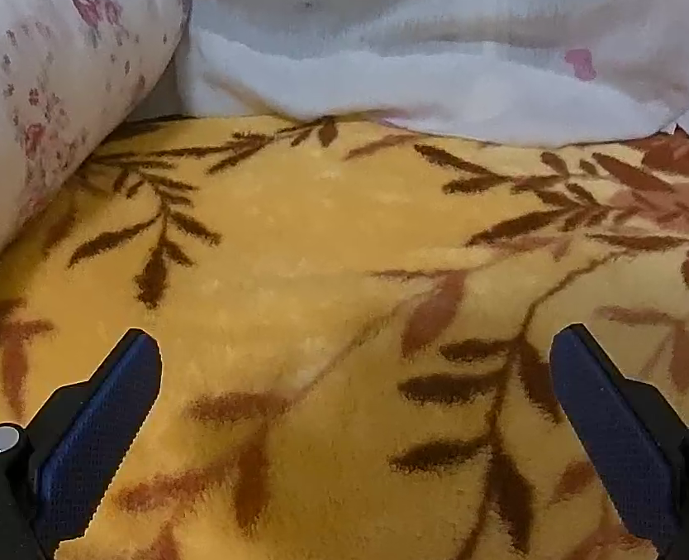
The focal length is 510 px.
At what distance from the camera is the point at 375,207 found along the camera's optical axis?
0.348 m

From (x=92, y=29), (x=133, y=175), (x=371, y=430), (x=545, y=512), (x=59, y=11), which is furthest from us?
(x=133, y=175)

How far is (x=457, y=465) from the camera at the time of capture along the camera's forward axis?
19.4 centimetres

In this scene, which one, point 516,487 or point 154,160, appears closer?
point 516,487

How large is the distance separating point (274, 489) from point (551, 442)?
115 mm

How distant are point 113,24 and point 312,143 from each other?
7.87 inches

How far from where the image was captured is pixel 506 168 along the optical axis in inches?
14.79

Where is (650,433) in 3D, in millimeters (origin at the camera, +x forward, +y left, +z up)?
(75, -53, -29)

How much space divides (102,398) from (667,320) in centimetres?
27.3

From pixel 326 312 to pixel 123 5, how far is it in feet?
1.004

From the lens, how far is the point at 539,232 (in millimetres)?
320

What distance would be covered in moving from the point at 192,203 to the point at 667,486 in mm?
356

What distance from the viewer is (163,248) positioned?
32.0 centimetres

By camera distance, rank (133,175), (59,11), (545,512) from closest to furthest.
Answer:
(545,512) < (59,11) < (133,175)

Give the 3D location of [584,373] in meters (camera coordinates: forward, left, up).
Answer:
(0.100, -0.051, -0.022)

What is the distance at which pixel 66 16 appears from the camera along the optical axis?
276 millimetres

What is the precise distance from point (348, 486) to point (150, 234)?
0.731 ft

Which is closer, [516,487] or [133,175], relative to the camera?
[516,487]

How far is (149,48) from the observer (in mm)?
405

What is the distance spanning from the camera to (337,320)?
265 millimetres

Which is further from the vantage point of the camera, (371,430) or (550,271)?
(550,271)

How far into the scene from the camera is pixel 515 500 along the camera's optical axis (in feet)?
0.590

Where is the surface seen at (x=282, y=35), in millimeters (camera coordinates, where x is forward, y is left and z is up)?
(454, 63, 237)
